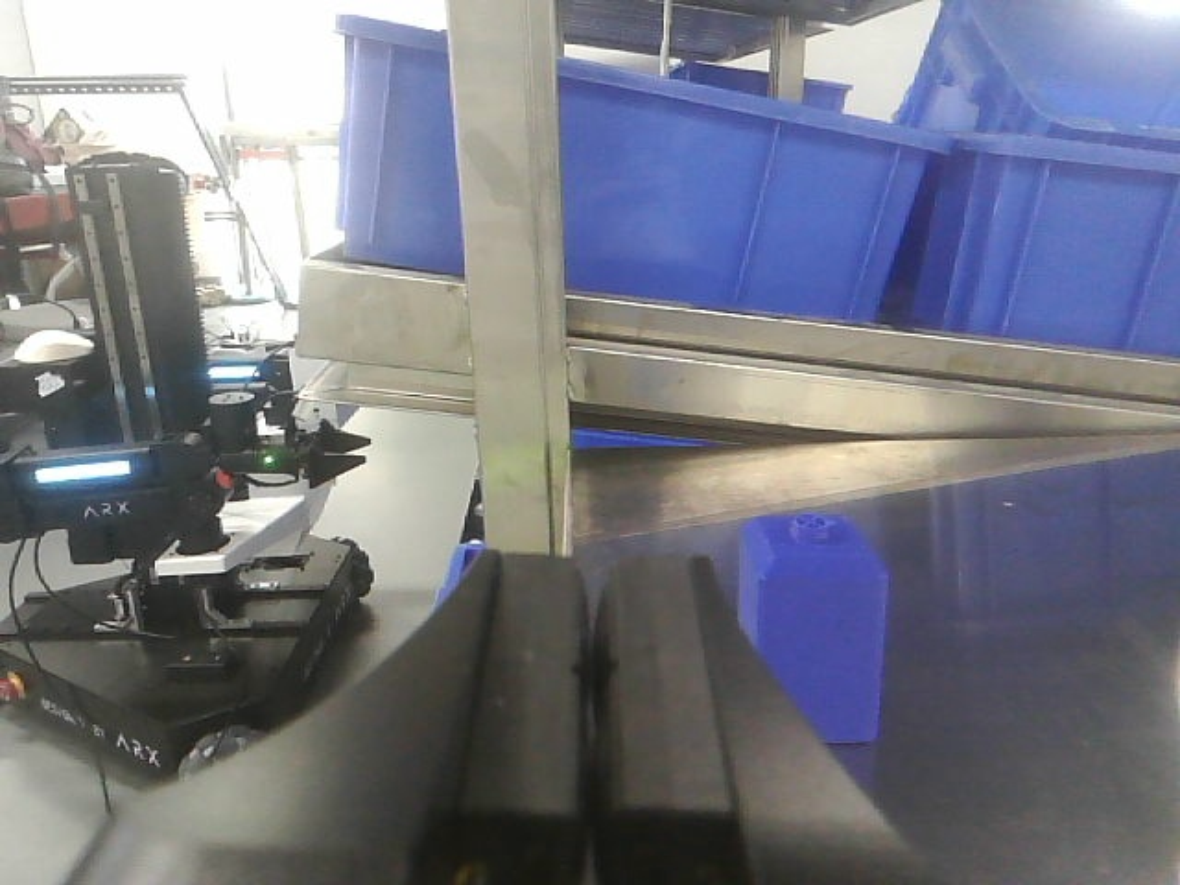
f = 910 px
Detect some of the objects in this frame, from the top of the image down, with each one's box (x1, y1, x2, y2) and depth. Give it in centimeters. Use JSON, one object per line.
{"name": "large blue plastic bin", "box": [898, 0, 1180, 151], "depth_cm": 90.0}
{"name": "metal shelf rack", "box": [299, 0, 1180, 553], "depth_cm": 59.3}
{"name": "large blue plastic bin", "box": [339, 17, 950, 321], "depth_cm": 68.8}
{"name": "large blue plastic bin", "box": [913, 135, 1180, 356], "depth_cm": 66.3}
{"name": "blue box", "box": [739, 514, 889, 743], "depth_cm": 30.9}

